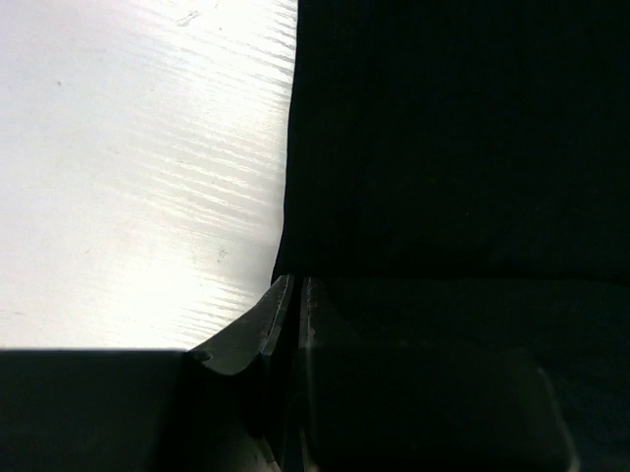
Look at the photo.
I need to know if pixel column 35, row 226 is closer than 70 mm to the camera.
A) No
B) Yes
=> A)
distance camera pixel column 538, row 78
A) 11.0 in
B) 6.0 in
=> B)
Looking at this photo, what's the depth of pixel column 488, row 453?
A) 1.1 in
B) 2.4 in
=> A)
